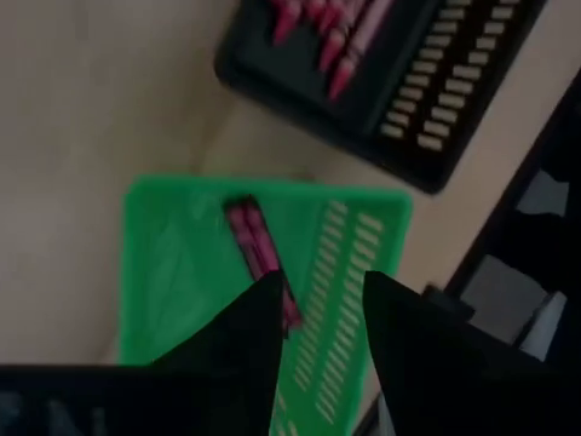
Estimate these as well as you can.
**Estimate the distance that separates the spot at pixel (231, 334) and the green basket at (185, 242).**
0.130 metres

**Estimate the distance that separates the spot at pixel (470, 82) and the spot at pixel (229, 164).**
0.115 metres

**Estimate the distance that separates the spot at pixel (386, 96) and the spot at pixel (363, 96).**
0.013 metres

